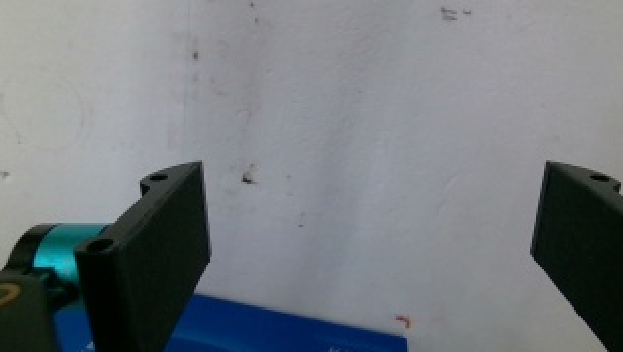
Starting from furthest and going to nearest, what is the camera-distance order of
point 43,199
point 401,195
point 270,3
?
point 43,199
point 401,195
point 270,3

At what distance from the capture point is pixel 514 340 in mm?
274

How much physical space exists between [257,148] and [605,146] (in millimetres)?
195

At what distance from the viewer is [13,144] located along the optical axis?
0.28 m

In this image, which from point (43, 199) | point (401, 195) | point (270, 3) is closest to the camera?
point (270, 3)

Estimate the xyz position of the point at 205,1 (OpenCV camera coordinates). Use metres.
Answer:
(-0.056, -0.094, 0.236)

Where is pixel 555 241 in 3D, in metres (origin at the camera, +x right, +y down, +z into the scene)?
(0.055, 0.015, 0.096)

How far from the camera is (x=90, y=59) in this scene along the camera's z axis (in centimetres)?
25.4

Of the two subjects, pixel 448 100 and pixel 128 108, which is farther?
pixel 128 108

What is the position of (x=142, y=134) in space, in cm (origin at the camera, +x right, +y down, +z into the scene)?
(-9.9, -2.4, 26.3)

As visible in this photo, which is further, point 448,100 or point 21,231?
point 21,231

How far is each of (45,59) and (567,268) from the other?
0.916 feet

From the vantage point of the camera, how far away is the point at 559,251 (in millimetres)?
94

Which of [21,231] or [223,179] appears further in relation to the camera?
[21,231]

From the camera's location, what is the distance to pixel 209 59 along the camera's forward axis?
0.24 meters

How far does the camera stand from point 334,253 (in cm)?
27.1

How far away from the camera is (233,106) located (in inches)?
9.90

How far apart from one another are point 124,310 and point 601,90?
24.9 centimetres

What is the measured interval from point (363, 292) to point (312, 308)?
35mm

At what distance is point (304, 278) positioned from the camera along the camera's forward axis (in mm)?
278

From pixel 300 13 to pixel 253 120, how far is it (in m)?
0.06

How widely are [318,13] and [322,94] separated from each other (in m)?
0.04

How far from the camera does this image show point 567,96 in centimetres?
22.8
